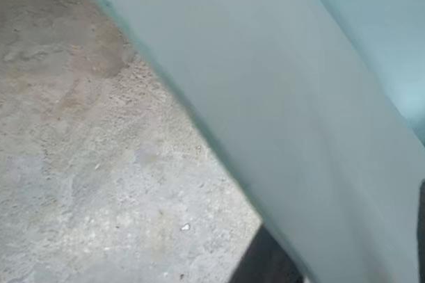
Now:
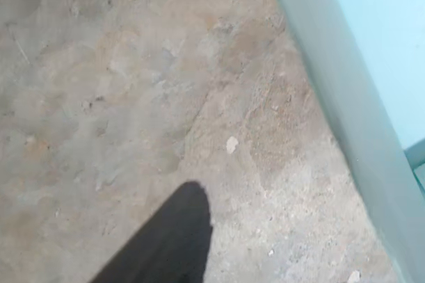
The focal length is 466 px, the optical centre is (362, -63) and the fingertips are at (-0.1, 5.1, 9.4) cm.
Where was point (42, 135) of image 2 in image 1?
out of view
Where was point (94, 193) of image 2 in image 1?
[1, 62]
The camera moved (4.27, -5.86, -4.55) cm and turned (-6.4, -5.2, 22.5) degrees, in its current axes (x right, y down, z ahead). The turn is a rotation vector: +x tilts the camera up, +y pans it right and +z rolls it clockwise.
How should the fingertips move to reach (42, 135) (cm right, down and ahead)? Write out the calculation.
Same point in image 1: out of view, so can't triangulate
Estimated depth: about 27.4 cm
Right of the camera: about -18.7 cm
Down from the camera: about 10.8 cm
From the fingertips = (right, down, depth) - fingertips = (-18.7, 10.8, 27.4) - (-0.1, 5.1, 9.4) = (-18.6, 5.7, 18.0) cm
Between the fingers? no
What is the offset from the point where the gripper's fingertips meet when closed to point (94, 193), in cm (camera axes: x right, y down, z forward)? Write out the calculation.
Same point in image 1: (1, 62)
Lens distortion: small, but non-square pixels can throw off triangulation
Estimated depth: about 27.6 cm
Right of the camera: about -15.8 cm
Down from the camera: about 14.1 cm
From the fingertips = (right, down, depth) - fingertips = (-15.8, 14.1, 27.6) - (-0.1, 5.1, 9.4) = (-15.7, 9.0, 18.2) cm
Between the fingers? no
